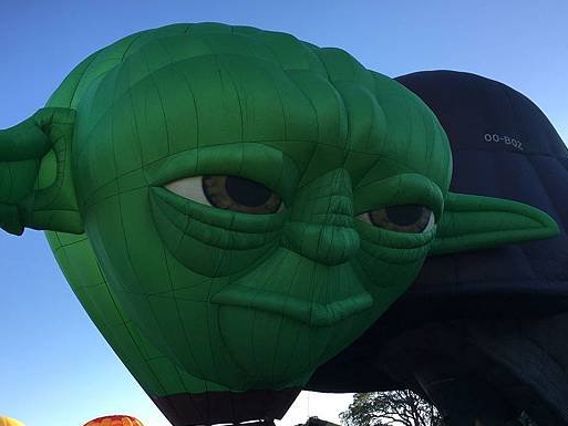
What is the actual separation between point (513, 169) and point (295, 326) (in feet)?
16.2

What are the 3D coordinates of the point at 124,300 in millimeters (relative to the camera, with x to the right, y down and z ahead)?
(-1481, 812, 6732)

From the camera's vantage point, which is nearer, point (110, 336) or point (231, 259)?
point (231, 259)

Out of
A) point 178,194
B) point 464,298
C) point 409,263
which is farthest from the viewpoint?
point 464,298

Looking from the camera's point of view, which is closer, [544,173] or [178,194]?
[178,194]

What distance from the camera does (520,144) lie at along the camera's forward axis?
10.4 meters

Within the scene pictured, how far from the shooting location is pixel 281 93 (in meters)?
6.20

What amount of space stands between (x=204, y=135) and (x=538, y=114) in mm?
7074

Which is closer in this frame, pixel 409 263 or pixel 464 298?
pixel 409 263

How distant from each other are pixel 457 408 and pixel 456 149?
369cm

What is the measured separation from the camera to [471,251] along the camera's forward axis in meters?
9.02

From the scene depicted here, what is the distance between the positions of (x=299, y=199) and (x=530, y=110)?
616 cm

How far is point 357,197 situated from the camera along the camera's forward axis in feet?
22.0

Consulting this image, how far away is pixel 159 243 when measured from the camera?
6146 mm

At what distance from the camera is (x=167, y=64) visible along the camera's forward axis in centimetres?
641

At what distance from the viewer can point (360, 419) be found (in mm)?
34515

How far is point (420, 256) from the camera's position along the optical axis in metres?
7.21

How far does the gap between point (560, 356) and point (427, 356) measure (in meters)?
1.80

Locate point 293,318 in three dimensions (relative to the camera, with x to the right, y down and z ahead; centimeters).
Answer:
(9, 92, 631)

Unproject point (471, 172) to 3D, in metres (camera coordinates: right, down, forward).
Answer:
(2.53, -0.55, 9.72)

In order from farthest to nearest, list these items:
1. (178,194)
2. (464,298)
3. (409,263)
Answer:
(464,298)
(409,263)
(178,194)

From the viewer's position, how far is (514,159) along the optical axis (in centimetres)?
1009

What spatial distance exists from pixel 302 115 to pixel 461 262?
3.81 m
